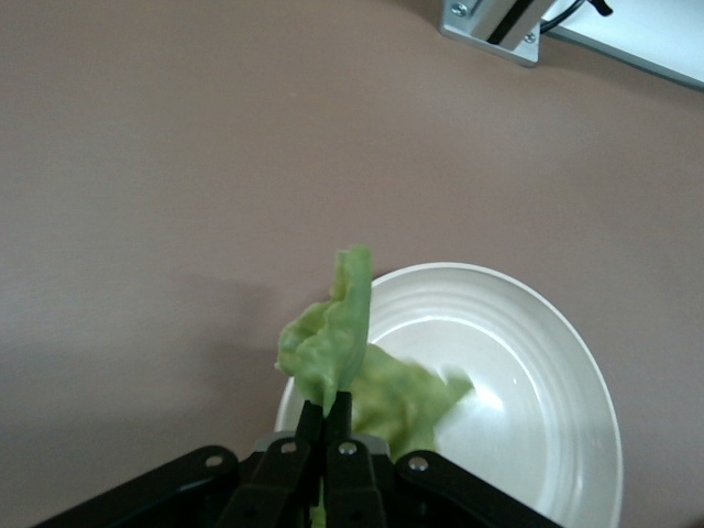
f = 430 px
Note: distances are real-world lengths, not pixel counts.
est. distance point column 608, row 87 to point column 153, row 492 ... 16.1 inches.
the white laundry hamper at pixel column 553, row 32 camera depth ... White laundry hamper not found.
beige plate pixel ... column 550, row 363
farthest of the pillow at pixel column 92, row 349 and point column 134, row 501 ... Not visible.
